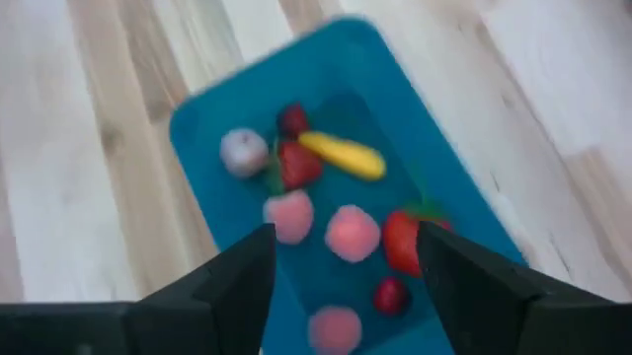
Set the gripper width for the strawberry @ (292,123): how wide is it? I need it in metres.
0.021m
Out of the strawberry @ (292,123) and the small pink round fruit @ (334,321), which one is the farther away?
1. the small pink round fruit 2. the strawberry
2
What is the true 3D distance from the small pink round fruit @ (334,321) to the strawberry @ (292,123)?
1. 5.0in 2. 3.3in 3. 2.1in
1
